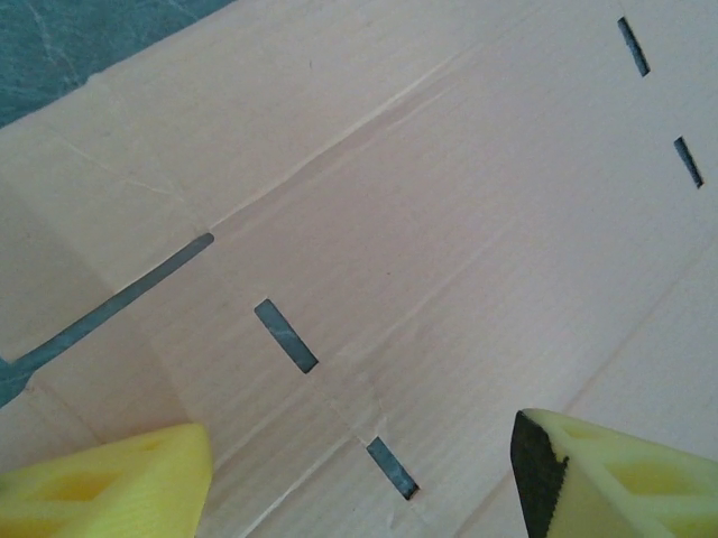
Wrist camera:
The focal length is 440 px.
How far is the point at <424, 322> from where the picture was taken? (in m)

about 0.118 m

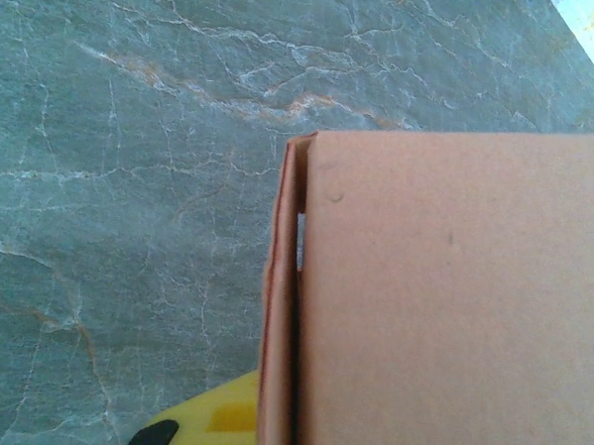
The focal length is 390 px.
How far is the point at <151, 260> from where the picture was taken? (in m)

about 0.155 m

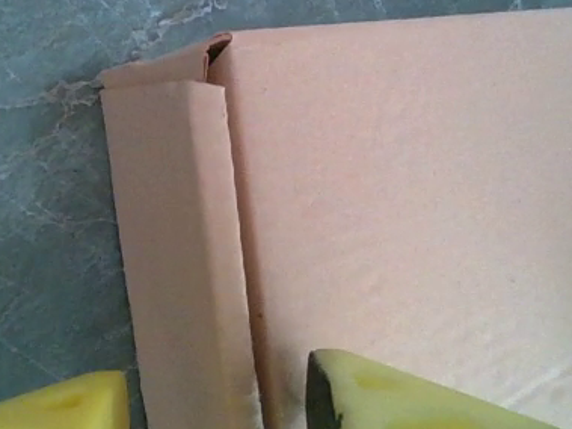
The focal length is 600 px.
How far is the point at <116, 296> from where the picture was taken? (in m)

about 0.123 m

